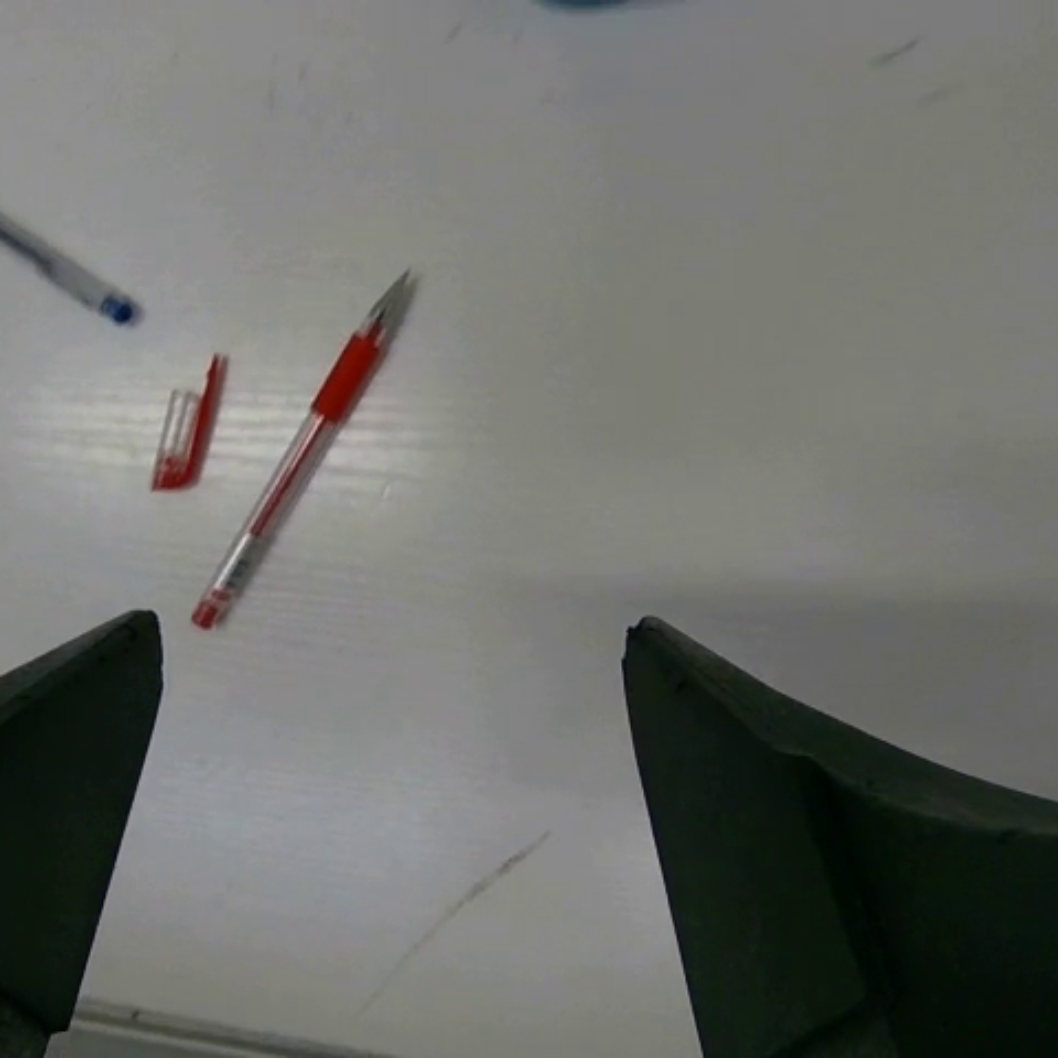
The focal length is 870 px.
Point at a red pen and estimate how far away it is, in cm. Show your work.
Position in the image: (351, 373)
Endpoints: (204, 626), (409, 274)
Apparent size = √((409 - 204)² + (626 - 274)²) = 407 px
True size ≈ 13.6 cm
Depth = focal length × true size / apparent size = 870 × 13.6 / 407 = 29.1 cm
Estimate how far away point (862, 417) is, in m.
0.253
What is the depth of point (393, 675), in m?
0.288
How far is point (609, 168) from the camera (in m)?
0.264
